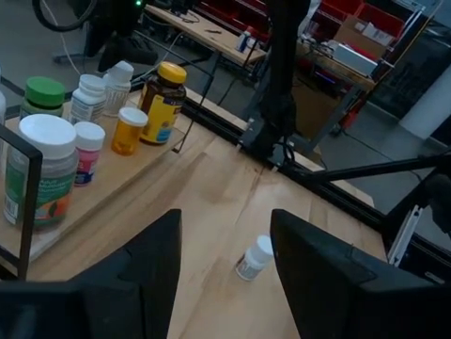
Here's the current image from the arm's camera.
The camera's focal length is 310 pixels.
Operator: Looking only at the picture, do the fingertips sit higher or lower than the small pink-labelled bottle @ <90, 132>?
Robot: Lower.
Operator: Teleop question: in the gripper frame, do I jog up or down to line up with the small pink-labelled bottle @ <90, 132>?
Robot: Down.
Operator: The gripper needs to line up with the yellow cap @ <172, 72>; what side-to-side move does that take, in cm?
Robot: Left: 5.9 cm.
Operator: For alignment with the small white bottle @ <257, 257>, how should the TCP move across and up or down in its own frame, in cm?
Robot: Right: 6.9 cm / down: 20.6 cm.
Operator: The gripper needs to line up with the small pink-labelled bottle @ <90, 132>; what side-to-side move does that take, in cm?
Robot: Left: 14.7 cm.
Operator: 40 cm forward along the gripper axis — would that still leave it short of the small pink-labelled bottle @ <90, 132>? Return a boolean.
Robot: False
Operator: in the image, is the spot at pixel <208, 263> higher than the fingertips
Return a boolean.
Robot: False.
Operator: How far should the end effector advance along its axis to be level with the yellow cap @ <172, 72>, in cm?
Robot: About 41.6 cm.
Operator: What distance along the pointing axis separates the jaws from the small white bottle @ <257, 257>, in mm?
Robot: About 270 mm.
